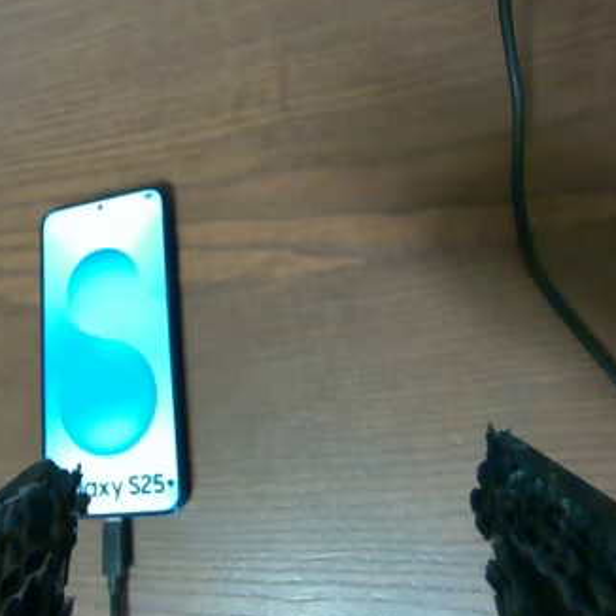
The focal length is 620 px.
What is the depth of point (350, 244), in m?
0.284
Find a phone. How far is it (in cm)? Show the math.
Location: (112, 297)
Opposite edges: (101, 198), (120, 515)
Apparent size = √((120 − 101)² + (515 − 198)²) = 318 px
Actual size ≈ 15.7 cm
Distance from the camera = focal length × actual size / apparent size = 620 × 15.7 / 318 = 30.6 cm
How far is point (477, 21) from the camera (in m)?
0.288
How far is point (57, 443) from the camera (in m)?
0.300
